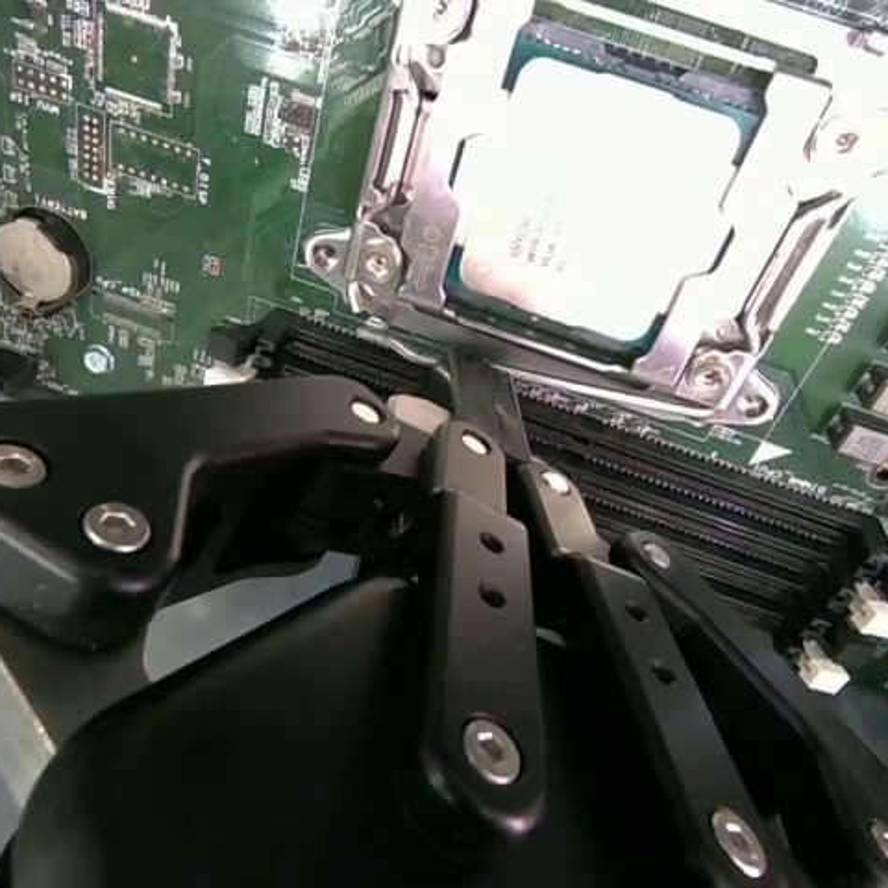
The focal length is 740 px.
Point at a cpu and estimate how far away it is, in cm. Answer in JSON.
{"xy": [613, 195], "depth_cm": 12.9}
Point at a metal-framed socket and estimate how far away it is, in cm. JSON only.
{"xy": [402, 206], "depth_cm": 14.1}
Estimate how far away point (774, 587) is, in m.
0.17
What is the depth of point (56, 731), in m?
0.06
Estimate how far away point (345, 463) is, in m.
0.11
